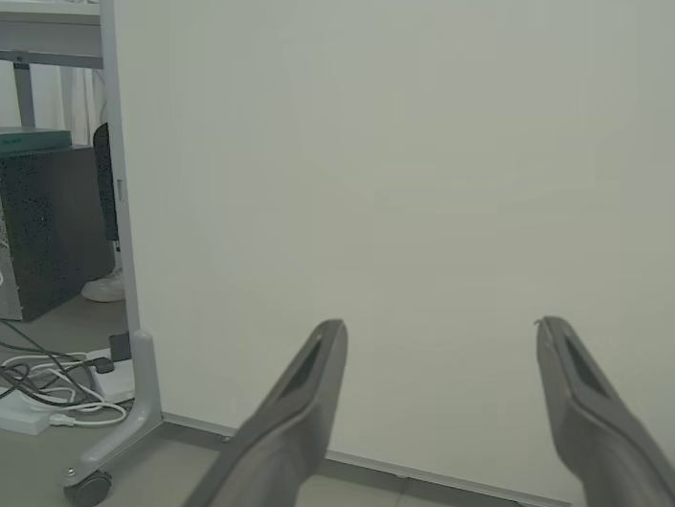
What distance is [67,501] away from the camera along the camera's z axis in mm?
828

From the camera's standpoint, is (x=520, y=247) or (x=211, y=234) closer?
(x=520, y=247)

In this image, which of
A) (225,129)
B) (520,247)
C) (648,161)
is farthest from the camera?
(225,129)

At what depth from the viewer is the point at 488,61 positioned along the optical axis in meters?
0.569

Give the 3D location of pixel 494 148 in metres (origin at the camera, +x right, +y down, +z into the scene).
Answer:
(0.206, -0.140, 0.595)

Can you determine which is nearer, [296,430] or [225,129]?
[296,430]

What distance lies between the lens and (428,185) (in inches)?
25.22

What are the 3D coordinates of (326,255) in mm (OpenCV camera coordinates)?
(-15, 3, 728)

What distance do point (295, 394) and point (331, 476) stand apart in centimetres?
86.7

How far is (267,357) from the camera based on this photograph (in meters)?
0.821

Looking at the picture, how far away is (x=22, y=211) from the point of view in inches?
55.15

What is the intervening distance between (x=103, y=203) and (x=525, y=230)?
1.381 metres

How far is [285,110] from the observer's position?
0.686m

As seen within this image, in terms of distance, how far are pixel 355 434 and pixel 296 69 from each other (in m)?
0.581

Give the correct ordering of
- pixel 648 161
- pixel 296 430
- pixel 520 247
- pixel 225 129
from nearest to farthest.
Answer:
pixel 296 430 < pixel 648 161 < pixel 520 247 < pixel 225 129

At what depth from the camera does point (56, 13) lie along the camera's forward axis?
789mm

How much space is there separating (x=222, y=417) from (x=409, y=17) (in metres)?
0.726

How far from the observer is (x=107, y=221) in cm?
159.4

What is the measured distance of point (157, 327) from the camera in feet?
2.893

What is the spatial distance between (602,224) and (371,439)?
1.671 feet

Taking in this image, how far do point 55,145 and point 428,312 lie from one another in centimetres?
132.5

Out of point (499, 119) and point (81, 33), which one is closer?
point (499, 119)

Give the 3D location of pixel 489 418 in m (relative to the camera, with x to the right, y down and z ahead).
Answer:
(0.236, 0.260, 0.708)
